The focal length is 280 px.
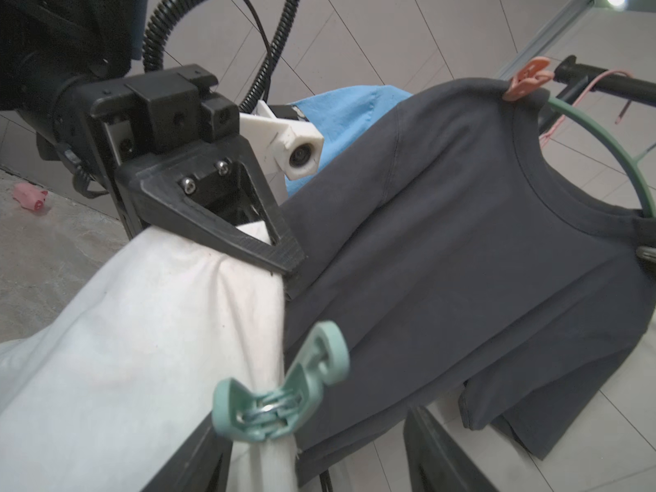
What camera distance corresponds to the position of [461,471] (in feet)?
0.205

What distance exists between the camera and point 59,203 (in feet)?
1.614

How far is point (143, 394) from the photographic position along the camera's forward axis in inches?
3.59

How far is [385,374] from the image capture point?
1.203 ft

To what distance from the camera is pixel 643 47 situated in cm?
51.6

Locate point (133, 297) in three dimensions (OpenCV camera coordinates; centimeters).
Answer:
(-7.6, 1.9, 10.4)

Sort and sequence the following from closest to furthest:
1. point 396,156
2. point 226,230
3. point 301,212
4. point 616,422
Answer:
1. point 226,230
2. point 396,156
3. point 301,212
4. point 616,422

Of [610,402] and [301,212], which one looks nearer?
[301,212]

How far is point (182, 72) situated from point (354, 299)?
11.34 inches

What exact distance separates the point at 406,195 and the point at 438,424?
11.32 inches

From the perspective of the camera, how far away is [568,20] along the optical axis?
23.78 inches

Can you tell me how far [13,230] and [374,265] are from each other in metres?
0.546

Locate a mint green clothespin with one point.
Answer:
(280, 396)

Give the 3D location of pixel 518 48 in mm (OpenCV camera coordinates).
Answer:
(410, -396, 637)

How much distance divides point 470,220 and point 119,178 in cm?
32.3

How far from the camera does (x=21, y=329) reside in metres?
0.332

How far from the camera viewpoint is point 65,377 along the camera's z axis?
90 mm

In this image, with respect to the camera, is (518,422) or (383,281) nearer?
(383,281)
